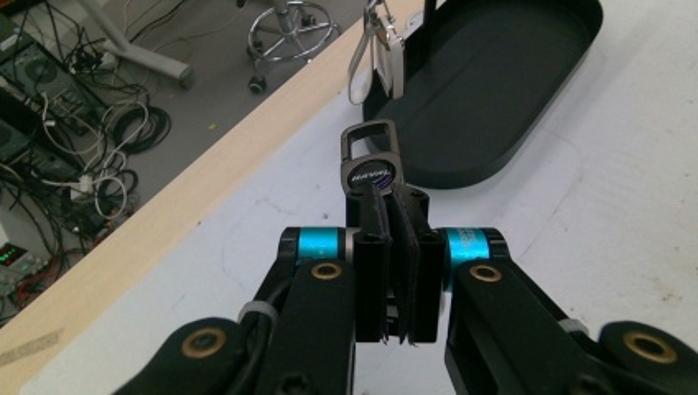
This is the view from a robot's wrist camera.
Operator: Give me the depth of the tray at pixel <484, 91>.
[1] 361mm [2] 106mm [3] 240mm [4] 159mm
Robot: 1
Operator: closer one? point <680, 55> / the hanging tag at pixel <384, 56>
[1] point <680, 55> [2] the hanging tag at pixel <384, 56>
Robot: 2
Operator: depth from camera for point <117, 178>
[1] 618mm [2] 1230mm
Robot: 2
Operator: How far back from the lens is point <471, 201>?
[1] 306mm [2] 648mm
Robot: 1
